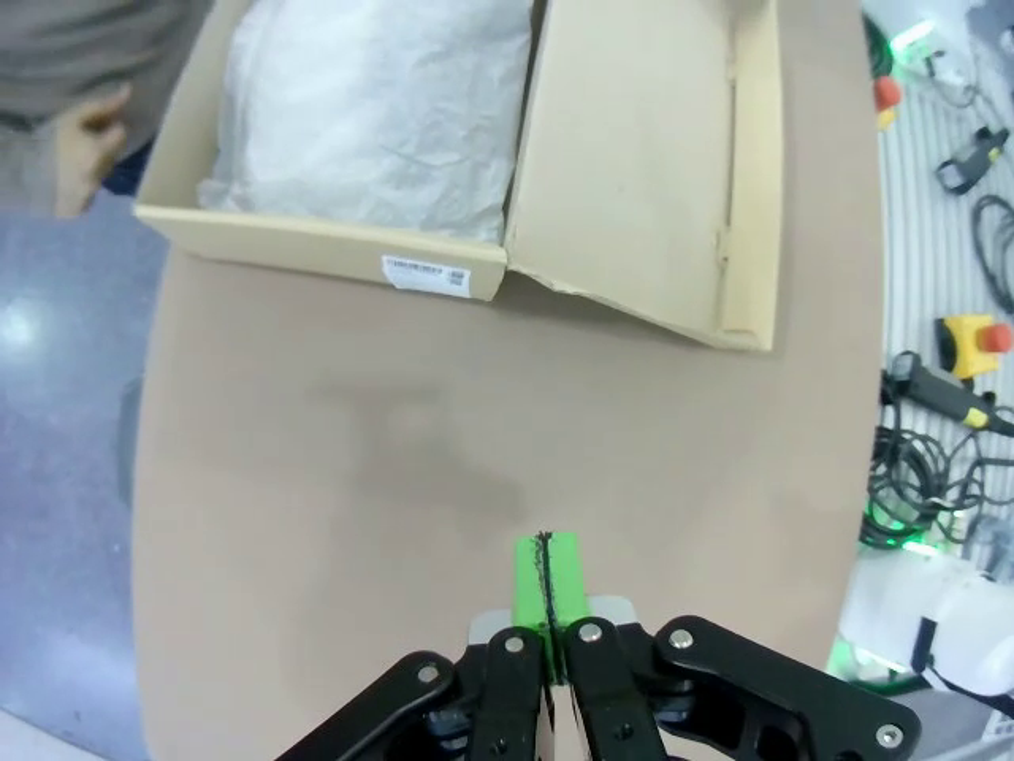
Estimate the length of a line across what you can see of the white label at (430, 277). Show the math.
Actual size ≈ 5.3 cm
Edge pixels: (383, 270), (469, 284)
Size in the image = √((469 − 383)² + (284 − 270)²) = 87 px
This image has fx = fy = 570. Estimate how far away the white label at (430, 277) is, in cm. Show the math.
Depth = focal length × actual size / size in the image = 570 × 5.3 / 87 = 34.7 cm
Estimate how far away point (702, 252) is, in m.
0.41
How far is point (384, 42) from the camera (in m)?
0.30
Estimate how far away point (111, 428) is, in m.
1.13
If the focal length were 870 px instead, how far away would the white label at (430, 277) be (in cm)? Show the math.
Depth = focal length × actual size / size in the image = 870 × 5.3 / 87 = 53.0 cm
